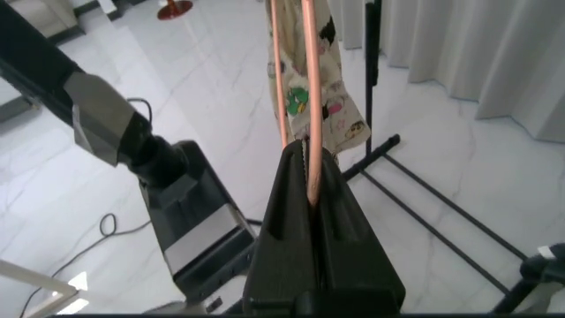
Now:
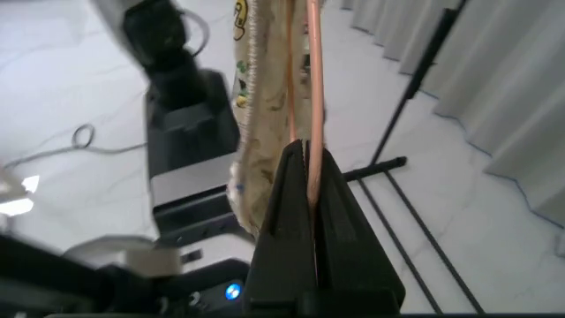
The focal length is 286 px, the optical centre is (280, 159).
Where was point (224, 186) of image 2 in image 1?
[222, 238]
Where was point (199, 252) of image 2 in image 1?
[219, 299]
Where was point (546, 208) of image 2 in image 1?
[546, 131]
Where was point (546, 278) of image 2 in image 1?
out of view
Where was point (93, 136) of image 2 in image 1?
[116, 221]
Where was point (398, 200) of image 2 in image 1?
[404, 176]
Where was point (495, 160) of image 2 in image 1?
[482, 104]
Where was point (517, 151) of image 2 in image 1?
[497, 90]
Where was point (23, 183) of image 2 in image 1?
[72, 283]
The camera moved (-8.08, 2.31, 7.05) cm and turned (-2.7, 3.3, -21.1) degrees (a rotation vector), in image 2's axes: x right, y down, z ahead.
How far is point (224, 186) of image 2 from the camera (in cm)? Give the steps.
Match in image 1: (222, 238)
Lens distortion: small
Without the rotation = (222, 238) rotated by (2.7, -3.3, 21.1) degrees = (183, 196)
Parallax in x = 183 - 224 = -41 px
Pixels from centre = 183 - 280 = -97 px
Depth = (focal length * move right - pixels from centre * move ahead) / parallax = (286 * (-8.08) - (-97) * 7.05) / (-41) = (-2310.88 - (-683.85)) / (-41) = -1627.03 / (-41) = 39.7 cm
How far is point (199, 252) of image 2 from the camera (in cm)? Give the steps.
Match in image 1: (219, 299)
Lens distortion: small
Without the rotation = (219, 299) rotated by (2.7, -3.3, 21.1) degrees = (159, 251)
Parallax in x = 159 - 199 = -40 px
Pixels from centre = 159 - 280 = -121 px
Depth = (focal length * move right - pixels from centre * move ahead) / parallax = (286 * (-8.08) - (-121) * 7.05) / (-40) = (-2310.88 - (-853.05)) / (-40) = -1457.83 / (-40) = 36.4 cm
